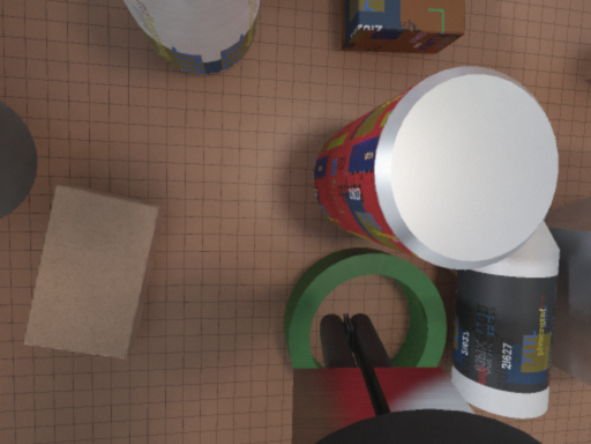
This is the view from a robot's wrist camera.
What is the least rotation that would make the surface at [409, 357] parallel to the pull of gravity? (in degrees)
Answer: 0°
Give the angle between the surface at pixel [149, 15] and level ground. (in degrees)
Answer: 90°
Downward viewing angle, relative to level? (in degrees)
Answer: 79°
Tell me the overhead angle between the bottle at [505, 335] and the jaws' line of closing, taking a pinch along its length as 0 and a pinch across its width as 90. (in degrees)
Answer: 88°
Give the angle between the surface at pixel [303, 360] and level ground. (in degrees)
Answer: 0°
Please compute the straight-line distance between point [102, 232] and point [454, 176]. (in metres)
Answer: 0.174m
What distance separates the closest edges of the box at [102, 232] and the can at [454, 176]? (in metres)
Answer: 0.091m
